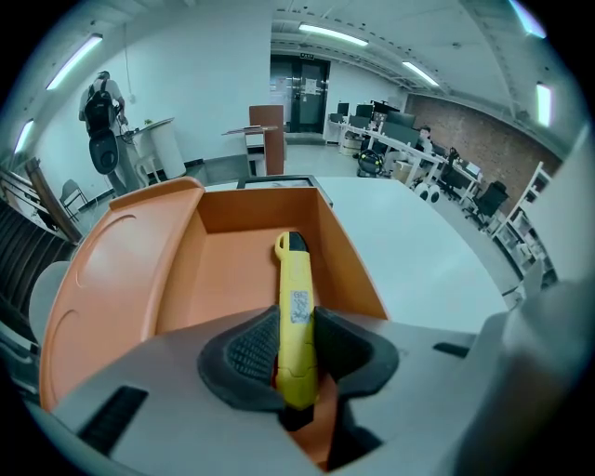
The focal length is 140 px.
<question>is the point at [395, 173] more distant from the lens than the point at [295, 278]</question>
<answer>Yep.</answer>
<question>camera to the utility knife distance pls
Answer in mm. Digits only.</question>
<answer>91</answer>
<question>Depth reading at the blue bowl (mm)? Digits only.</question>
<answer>Not in this picture.</answer>
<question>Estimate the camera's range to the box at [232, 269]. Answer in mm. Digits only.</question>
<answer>136</answer>
